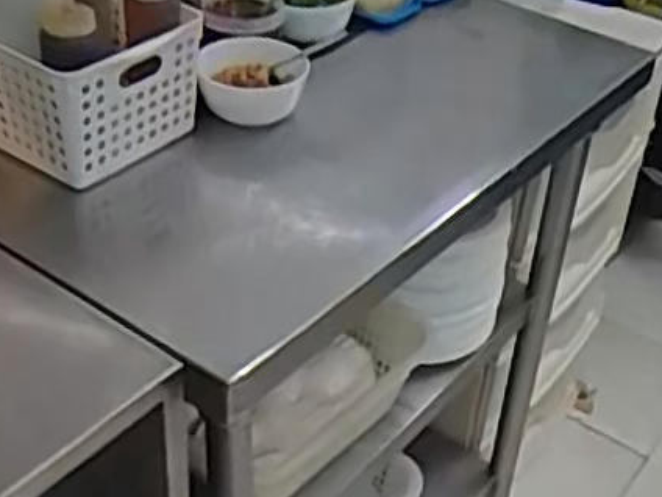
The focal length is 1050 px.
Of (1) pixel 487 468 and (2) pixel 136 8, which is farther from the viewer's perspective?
(1) pixel 487 468

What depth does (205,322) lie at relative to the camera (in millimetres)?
1003

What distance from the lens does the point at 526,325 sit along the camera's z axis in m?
1.352

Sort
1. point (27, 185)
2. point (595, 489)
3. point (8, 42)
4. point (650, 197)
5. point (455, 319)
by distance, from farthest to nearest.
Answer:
point (650, 197), point (595, 489), point (455, 319), point (27, 185), point (8, 42)

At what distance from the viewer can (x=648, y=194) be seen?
2.127 metres

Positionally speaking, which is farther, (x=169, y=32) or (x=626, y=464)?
(x=626, y=464)

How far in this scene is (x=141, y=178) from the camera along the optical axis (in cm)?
92.2

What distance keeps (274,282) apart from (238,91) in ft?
0.641

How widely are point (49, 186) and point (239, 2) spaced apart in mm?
295

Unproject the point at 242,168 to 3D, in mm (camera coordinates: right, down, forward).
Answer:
(-83, -76, 985)

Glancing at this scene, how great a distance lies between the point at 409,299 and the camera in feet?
3.746

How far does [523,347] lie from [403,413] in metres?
0.305

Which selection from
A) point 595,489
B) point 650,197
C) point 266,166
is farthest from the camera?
point 650,197

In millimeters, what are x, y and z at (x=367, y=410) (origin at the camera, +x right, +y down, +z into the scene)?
(37, 164, 1063)

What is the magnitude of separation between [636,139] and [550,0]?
0.235m

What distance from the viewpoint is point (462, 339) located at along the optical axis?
45.72 inches

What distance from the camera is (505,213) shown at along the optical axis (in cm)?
110.9

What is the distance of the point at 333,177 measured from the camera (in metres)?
1.034

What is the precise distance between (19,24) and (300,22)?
0.314 m

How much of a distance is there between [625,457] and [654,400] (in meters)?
0.144

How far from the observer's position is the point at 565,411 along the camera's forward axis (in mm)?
1836

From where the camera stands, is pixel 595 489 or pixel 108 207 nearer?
pixel 108 207

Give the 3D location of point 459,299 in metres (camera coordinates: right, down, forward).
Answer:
(0.140, 0.055, 1.139)
